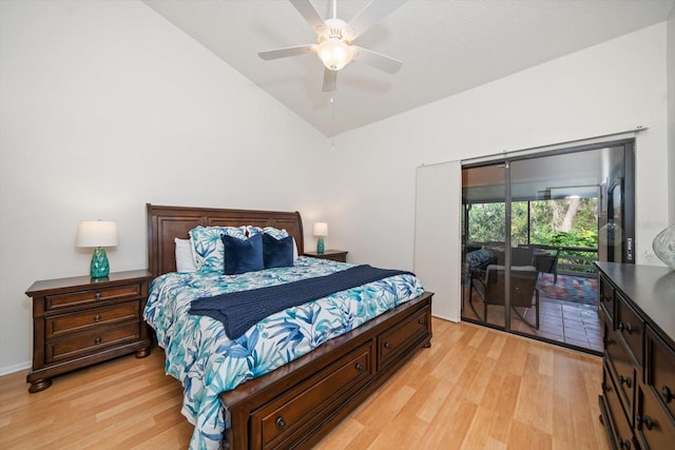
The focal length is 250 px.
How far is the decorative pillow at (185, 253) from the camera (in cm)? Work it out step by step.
Opposite edges: (182, 238), (186, 272)
Actual span ≈ 37.0 cm
Apparent span = √((186 - 182)² + (272 - 238)²) = 34 px
Distance from the camera = focal length · actual span / apparent span = 250 · 37.0 / 34 = 272.1 cm
